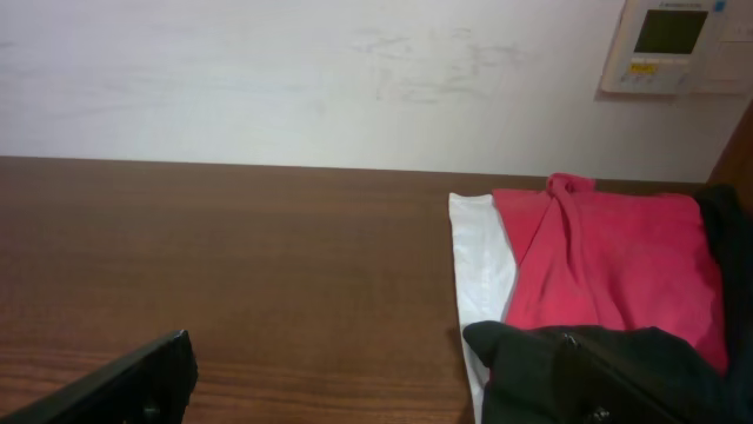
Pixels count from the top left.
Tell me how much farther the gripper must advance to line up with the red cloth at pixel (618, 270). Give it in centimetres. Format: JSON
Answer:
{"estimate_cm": 25.8}
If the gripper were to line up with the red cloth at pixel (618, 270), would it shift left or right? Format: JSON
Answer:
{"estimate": "right"}
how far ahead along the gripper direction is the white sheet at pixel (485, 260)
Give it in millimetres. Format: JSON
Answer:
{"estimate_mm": 279}
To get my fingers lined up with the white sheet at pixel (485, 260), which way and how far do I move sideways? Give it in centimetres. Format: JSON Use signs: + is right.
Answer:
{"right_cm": 11.8}
